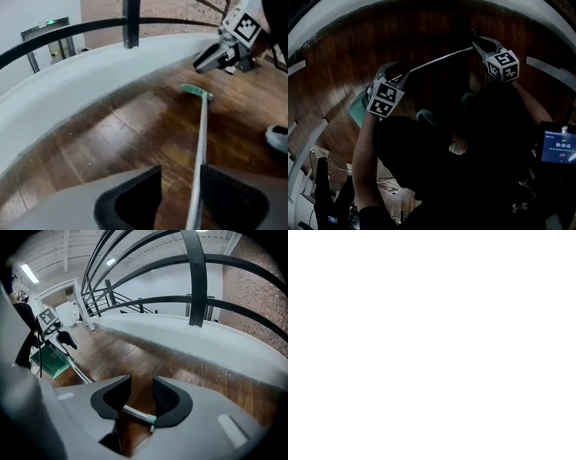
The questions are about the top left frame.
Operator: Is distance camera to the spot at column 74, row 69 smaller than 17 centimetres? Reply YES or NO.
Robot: NO
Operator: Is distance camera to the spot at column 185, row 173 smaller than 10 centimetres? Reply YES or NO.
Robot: NO
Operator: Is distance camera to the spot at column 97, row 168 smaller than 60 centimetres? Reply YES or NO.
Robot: YES
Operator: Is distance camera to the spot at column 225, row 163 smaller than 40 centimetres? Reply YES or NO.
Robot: YES
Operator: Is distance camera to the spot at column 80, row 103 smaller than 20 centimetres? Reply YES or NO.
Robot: NO
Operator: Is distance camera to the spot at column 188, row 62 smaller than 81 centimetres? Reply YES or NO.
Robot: YES
